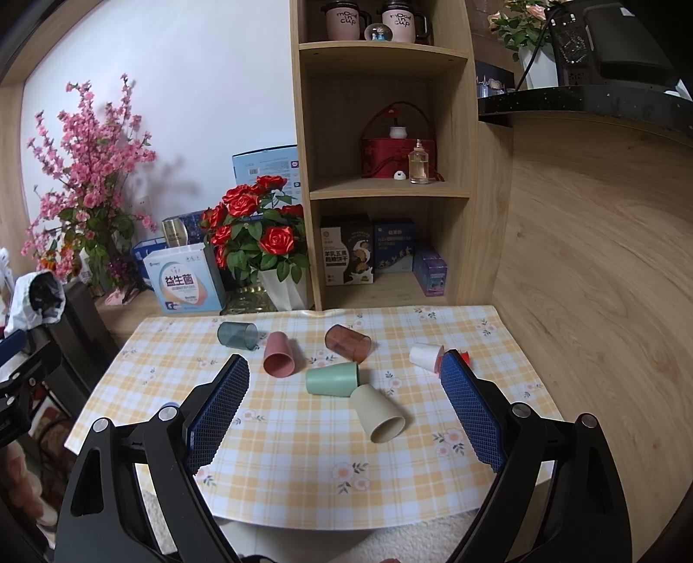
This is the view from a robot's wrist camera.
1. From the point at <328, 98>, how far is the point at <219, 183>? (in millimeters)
504
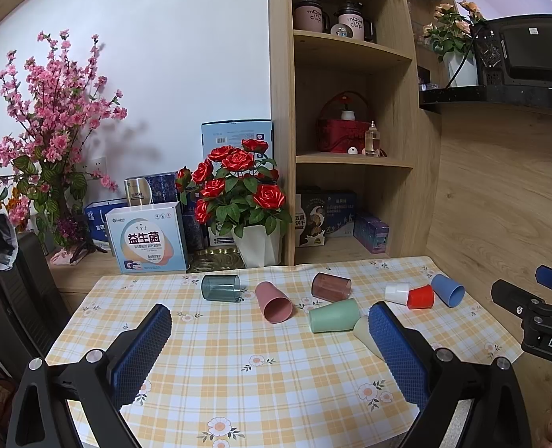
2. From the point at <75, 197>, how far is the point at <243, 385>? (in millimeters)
1092
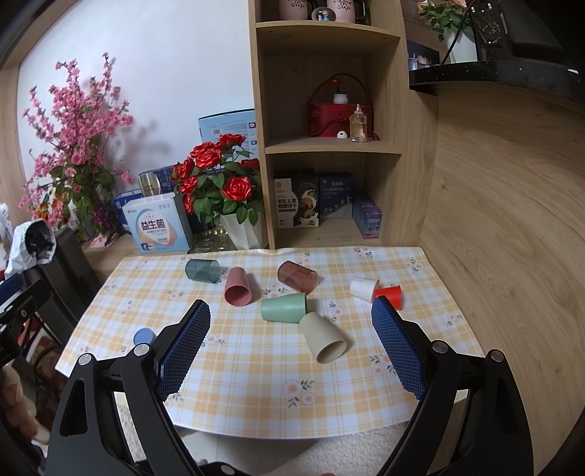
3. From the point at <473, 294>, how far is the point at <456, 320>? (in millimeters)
80
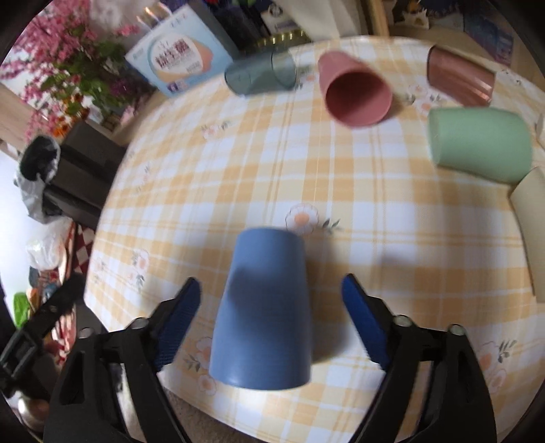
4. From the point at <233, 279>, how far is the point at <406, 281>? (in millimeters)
124
